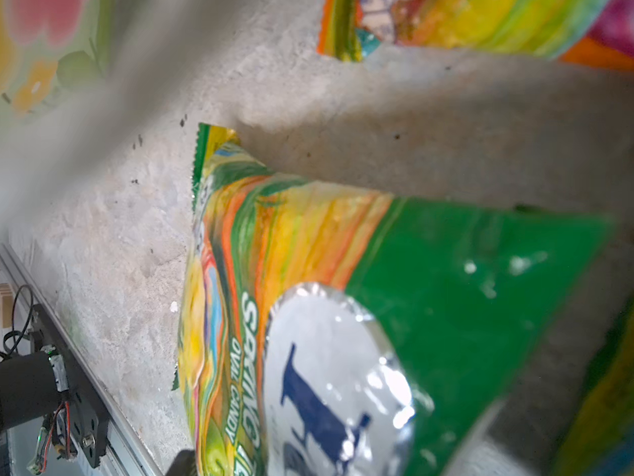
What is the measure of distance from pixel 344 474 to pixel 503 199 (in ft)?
0.27

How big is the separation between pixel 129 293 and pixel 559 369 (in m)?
0.24

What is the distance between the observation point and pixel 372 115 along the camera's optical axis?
4.95 inches

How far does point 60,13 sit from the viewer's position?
0.407 ft

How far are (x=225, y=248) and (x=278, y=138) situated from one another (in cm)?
6.7

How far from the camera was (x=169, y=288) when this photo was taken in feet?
0.66

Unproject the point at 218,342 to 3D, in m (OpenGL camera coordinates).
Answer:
(-0.031, -0.031, -0.100)

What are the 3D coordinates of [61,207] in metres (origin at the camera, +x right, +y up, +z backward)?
(-0.252, 0.030, -0.297)

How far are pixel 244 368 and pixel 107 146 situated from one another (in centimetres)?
22.4

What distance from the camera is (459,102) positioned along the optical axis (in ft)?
0.37

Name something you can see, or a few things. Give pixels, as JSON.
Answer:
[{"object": "yellow-green packet", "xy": [333, 368]}]

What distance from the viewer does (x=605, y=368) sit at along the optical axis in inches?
3.43

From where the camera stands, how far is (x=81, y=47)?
14.4 centimetres

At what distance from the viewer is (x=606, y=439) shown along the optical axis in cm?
7.8

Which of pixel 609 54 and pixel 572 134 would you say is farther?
pixel 572 134

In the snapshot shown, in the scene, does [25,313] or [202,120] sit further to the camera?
[25,313]

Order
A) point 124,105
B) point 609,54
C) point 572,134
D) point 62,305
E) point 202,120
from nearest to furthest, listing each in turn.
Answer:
point 609,54 → point 572,134 → point 202,120 → point 124,105 → point 62,305

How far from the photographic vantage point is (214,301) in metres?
0.10
